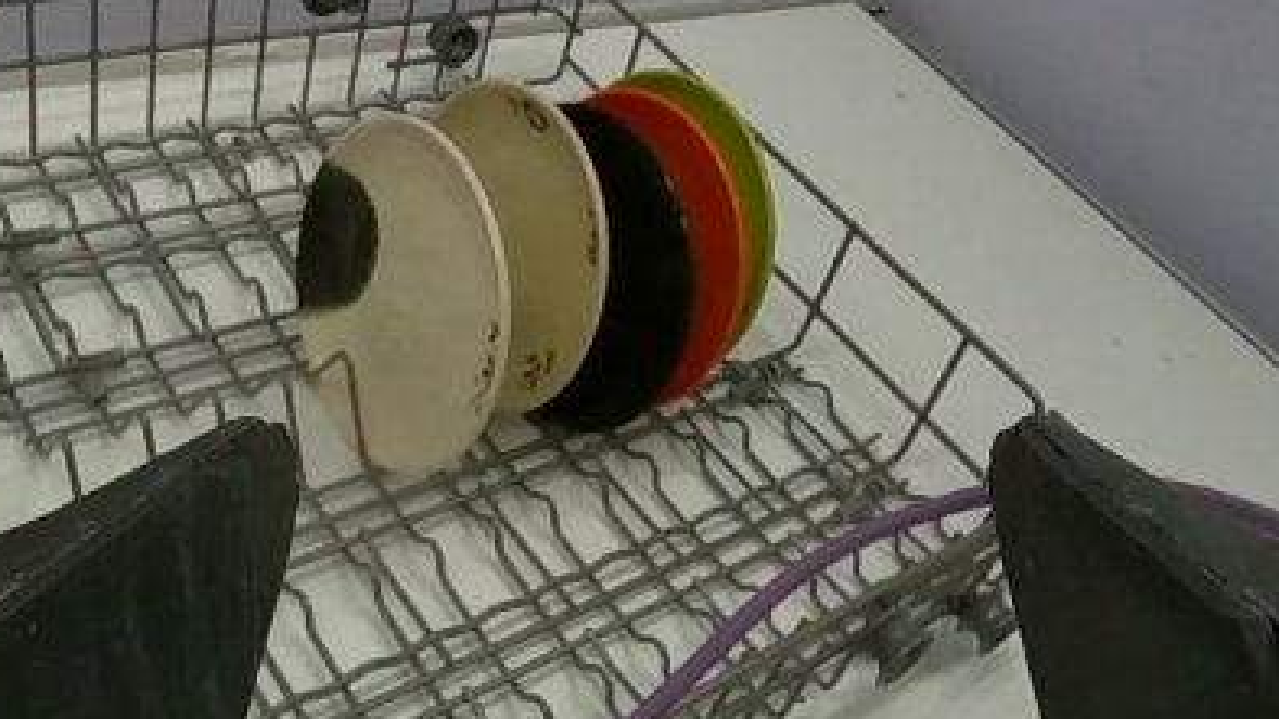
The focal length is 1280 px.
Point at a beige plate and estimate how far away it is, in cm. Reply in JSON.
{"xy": [512, 135], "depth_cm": 56.6}
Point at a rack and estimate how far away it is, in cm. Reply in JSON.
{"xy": [37, 196], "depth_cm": 61.0}
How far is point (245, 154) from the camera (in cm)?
67.6
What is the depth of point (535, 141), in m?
0.555
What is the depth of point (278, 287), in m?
0.613
